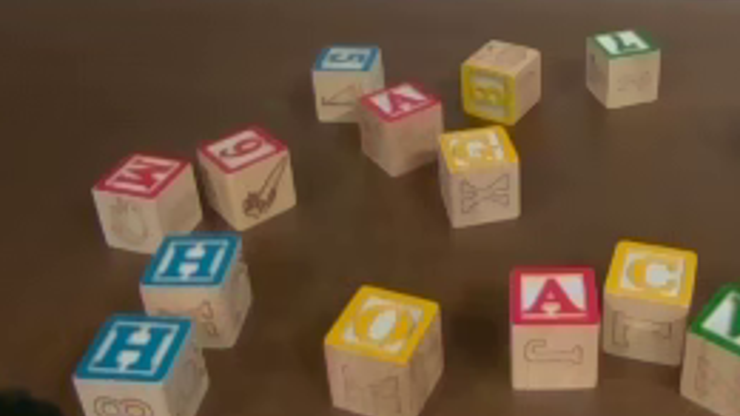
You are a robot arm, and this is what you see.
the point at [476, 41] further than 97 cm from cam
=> no
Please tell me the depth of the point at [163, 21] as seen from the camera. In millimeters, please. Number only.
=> 617
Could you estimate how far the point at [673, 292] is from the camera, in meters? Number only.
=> 0.318
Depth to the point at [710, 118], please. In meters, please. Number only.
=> 0.459
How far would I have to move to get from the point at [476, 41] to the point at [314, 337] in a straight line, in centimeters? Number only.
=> 25.4
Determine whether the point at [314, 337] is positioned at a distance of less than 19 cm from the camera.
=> no
